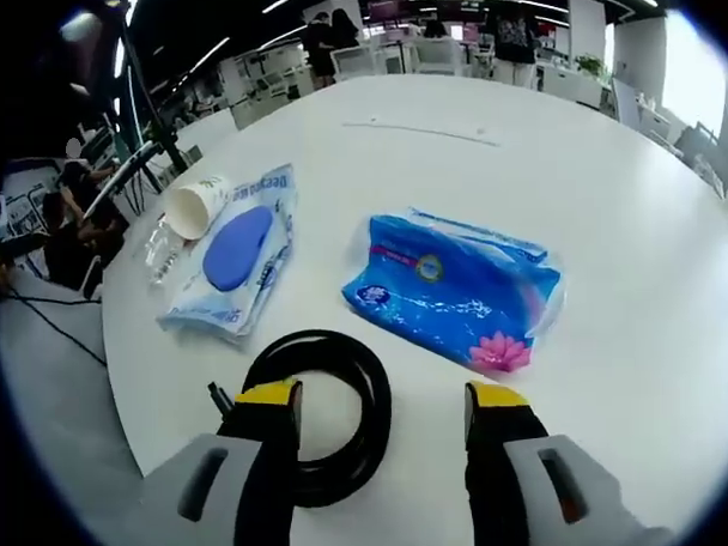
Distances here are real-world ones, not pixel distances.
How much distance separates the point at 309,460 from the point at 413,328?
0.11m

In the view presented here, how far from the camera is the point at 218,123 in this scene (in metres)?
1.58

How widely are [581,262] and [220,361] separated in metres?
0.31

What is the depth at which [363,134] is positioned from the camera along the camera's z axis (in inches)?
14.72

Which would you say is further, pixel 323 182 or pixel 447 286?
pixel 323 182

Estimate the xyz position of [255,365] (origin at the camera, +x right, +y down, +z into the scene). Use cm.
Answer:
(-7.6, 6.4, 15.7)

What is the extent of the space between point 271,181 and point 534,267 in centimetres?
29.0

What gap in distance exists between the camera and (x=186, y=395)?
155 millimetres

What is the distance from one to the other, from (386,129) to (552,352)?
392 mm

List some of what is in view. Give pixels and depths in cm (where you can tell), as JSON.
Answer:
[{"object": "white table", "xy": [632, 281]}, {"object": "black coiled cable", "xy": [316, 413]}, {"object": "paper cup", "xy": [198, 204], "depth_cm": 23.8}]

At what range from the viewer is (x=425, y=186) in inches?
9.89

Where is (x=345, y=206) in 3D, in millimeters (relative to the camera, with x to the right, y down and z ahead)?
(-19, -68, 253)

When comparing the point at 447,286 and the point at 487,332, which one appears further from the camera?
the point at 447,286

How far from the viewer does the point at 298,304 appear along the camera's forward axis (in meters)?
0.19

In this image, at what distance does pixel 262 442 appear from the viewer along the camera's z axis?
0.204ft

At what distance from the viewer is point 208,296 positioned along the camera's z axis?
0.21 m

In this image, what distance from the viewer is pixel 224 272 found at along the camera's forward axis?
0.714 feet

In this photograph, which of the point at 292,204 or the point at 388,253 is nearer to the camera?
the point at 388,253
